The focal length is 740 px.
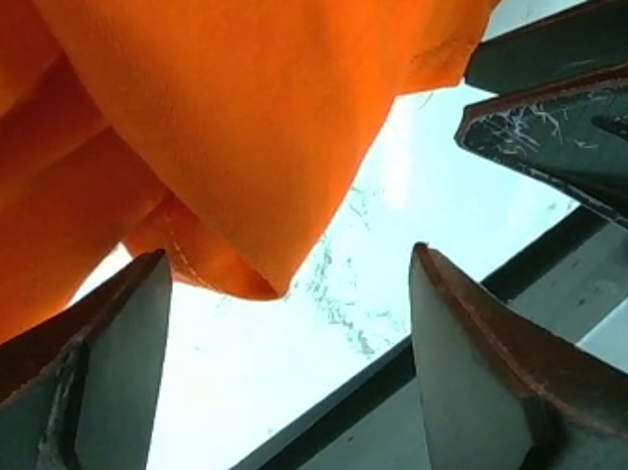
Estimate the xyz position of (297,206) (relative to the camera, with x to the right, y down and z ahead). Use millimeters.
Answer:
(-3, -6, 146)

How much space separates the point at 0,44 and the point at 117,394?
0.06 metres

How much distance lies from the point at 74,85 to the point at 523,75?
0.503 feet

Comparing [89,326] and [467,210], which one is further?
[467,210]

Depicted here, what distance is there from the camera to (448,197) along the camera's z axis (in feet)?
0.96

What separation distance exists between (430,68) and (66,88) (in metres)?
0.11

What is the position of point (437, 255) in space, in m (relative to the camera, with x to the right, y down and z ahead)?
(0.023, 0.004, 0.139)

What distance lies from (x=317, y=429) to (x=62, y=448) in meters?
0.26

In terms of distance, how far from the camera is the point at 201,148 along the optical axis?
0.12 meters

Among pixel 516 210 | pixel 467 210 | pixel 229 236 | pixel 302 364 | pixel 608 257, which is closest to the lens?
pixel 229 236

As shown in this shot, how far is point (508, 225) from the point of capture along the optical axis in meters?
0.35

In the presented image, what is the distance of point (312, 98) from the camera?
0.14m

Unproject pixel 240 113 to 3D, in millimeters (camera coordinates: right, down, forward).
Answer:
(-13, -21, 127)

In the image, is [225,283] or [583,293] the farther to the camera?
[583,293]

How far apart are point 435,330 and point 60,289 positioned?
0.257 ft

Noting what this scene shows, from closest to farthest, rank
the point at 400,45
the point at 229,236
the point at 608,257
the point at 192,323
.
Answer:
the point at 229,236, the point at 400,45, the point at 192,323, the point at 608,257

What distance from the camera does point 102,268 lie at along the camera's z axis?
0.16 metres

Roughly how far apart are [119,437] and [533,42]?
171 millimetres

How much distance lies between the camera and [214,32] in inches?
4.59

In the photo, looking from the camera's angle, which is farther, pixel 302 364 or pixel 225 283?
pixel 302 364

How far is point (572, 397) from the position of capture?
0.257 feet

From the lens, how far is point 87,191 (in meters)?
0.14

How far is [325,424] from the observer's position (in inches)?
13.12
